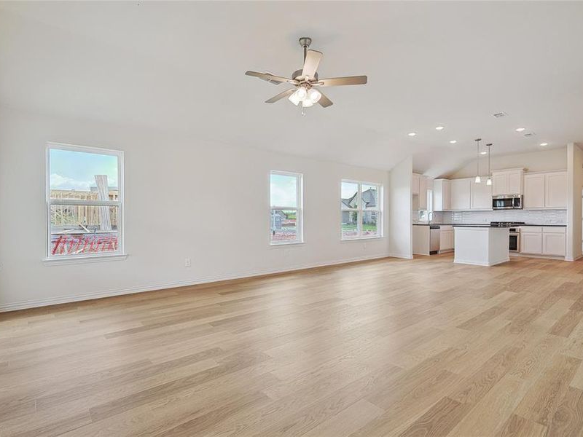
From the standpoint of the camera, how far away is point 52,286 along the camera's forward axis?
422cm

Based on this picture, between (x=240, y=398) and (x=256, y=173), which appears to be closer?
(x=240, y=398)

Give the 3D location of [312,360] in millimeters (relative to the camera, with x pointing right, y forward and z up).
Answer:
(164, 2615, -1138)

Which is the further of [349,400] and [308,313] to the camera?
[308,313]

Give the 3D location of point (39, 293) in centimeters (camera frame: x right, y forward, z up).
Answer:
(-324, 414, -97)

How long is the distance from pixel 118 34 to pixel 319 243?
5478mm

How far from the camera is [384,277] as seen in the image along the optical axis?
19.9 ft

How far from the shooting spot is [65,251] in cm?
440

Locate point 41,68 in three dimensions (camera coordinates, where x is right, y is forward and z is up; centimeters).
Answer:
(-271, 351, 163)

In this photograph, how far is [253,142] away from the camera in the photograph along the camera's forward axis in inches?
238

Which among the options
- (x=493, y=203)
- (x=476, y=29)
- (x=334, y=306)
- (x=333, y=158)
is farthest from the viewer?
(x=493, y=203)

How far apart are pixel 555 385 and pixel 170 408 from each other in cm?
254

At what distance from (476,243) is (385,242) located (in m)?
2.23

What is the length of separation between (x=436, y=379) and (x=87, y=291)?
4.41 m

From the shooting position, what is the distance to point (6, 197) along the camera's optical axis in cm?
392

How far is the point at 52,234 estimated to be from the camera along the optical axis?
14.0 ft

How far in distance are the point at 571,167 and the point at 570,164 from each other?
0.24 ft

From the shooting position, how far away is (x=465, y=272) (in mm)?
6608

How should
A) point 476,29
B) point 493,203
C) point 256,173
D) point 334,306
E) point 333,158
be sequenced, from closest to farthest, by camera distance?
point 476,29, point 334,306, point 256,173, point 333,158, point 493,203

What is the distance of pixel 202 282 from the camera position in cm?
557

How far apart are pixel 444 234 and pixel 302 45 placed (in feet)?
27.7

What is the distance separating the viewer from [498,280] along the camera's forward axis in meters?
5.72

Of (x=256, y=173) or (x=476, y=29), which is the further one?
(x=256, y=173)
